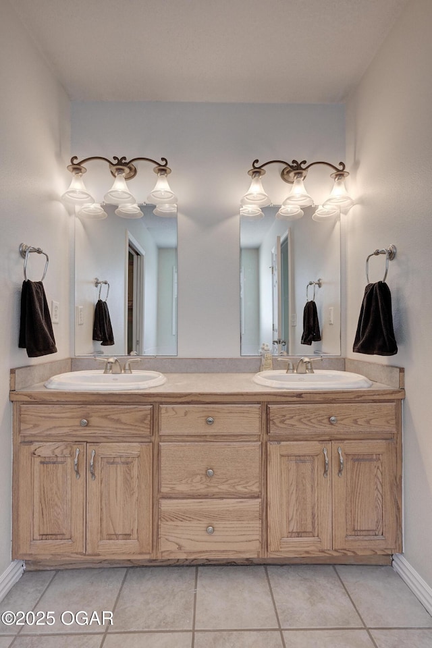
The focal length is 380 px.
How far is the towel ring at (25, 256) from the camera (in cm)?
171.6
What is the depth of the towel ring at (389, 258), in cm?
176.5
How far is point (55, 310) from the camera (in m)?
2.055
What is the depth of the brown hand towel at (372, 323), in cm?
173.3
